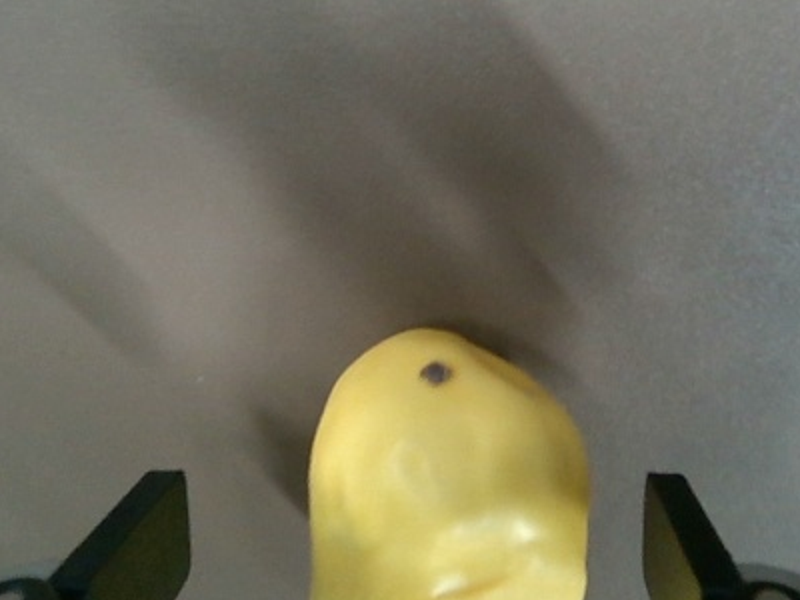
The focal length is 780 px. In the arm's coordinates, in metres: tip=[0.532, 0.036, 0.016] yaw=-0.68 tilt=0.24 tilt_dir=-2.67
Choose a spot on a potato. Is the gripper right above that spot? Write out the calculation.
Potato: at (451, 525)
Spot straight below the gripper: (417, 523)
Gap right in the picture ~ 0.012 m
Gap up in the picture ~ 0.029 m
Picture right, in the arm's axes = (cos(yaw), sin(yaw)) = (cos(-0.68), sin(-0.68)) = (0.778, -0.629)
Picture up, in the arm's axes = (-sin(yaw), cos(yaw)) = (0.629, 0.778)
Move = gap right * picture right + gap up * picture up = 0.012 * (0.778, -0.629) + 0.029 * (0.629, 0.778) = (0.028, 0.015) m
Target = tip + move = (0.532, 0.036) + (0.028, 0.015) = (0.560, 0.051) m
Distance to move = sqrt(0.028**2 + 0.015**2) = 0.032 m
Lined up (within 0.02 m)? 0.032 >= 0.02, so no
